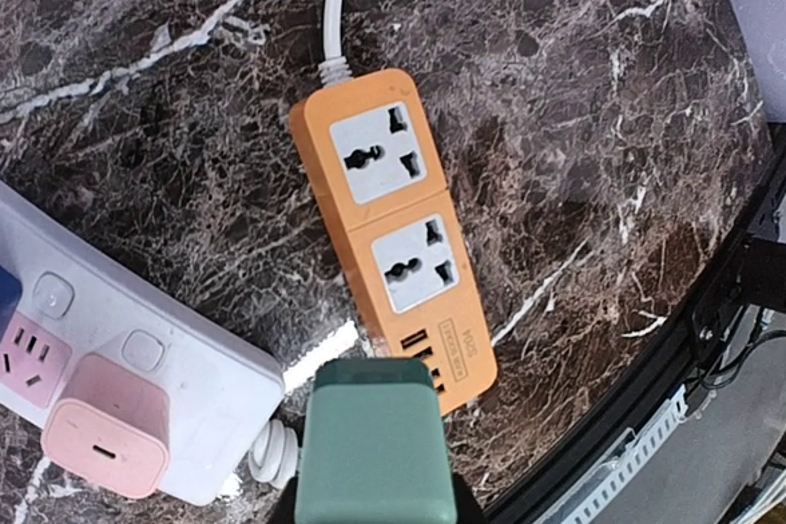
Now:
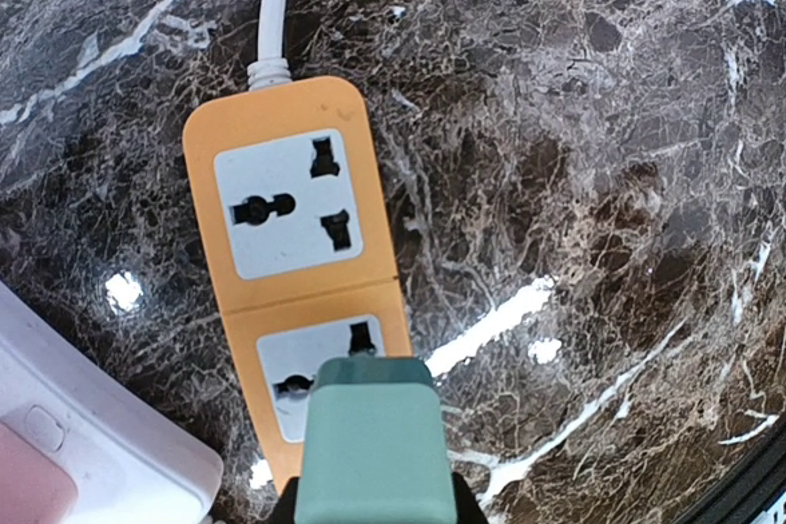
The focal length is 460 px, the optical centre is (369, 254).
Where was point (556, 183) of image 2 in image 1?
[497, 145]
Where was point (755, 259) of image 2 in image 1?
[634, 198]
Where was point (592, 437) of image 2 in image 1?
[531, 326]
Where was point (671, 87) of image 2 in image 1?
[571, 80]
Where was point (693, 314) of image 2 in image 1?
[592, 236]
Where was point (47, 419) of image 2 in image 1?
[148, 340]
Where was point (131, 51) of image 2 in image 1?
[200, 42]
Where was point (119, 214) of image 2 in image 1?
[193, 170]
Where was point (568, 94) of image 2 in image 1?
[504, 85]
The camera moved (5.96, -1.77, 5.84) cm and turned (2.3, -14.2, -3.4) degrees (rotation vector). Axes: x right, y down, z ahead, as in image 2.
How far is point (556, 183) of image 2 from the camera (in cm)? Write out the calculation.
Same point in image 1: (497, 145)
Lens distortion: too large to triangulate
Depth by eye ~ 15.2 cm
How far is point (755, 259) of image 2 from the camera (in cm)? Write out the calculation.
Same point in image 1: (634, 198)
Lens distortion: too large to triangulate
Depth by eye ~ 16.6 cm
